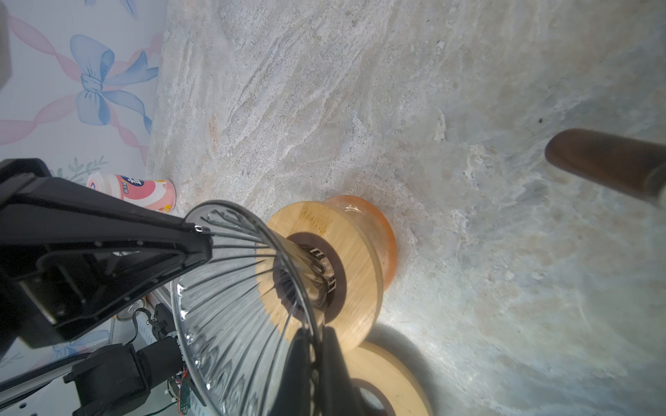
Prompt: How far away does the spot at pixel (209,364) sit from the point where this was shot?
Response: About 142 mm.

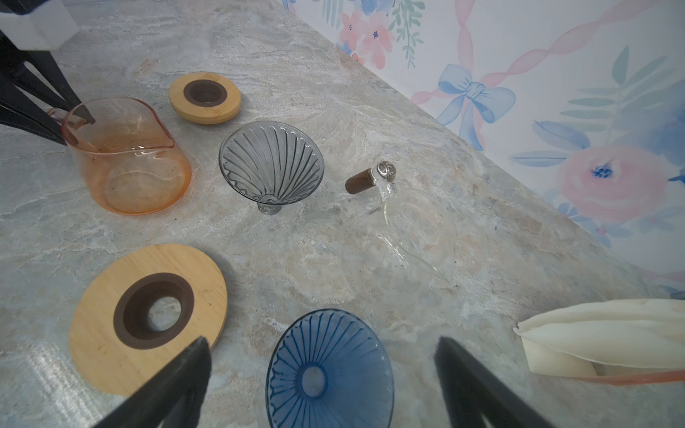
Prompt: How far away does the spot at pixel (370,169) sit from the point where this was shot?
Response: About 277 mm.

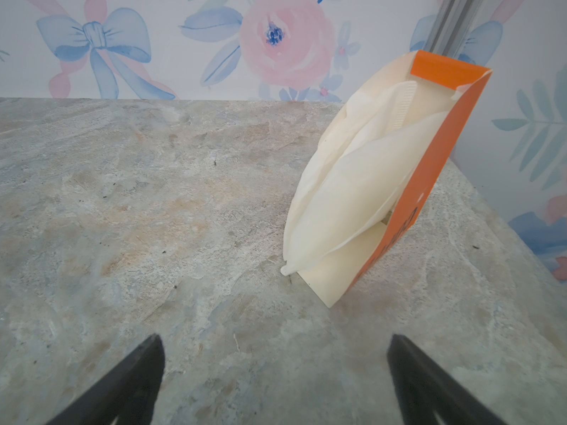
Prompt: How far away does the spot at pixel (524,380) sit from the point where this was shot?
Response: About 164 mm.

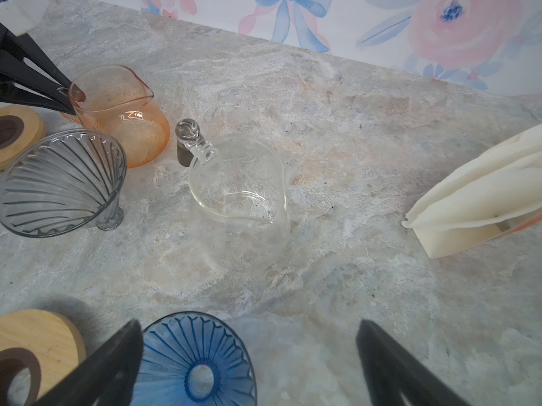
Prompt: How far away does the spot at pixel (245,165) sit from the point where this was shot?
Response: About 315 mm.

